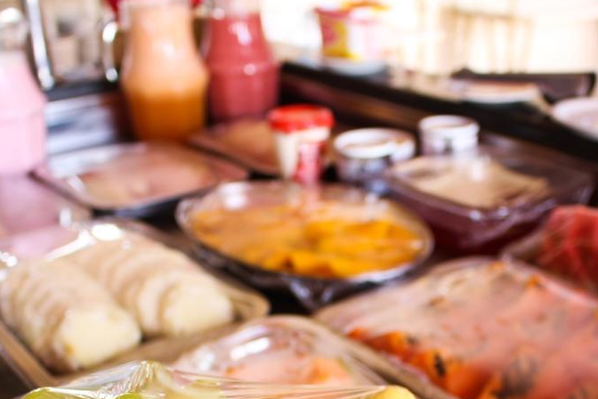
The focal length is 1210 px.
Input: How long is the mango puree dish @ x=311, y=239 in actual size, in cm?
Output: 23.1 cm
Input: Camera distance of the glass dish @ x=303, y=236, in cm?
Output: 120.2 cm
Input: Could you tell me how long the glass dish @ x=303, y=236 is in the real world, in cm?
Output: 25.5 cm
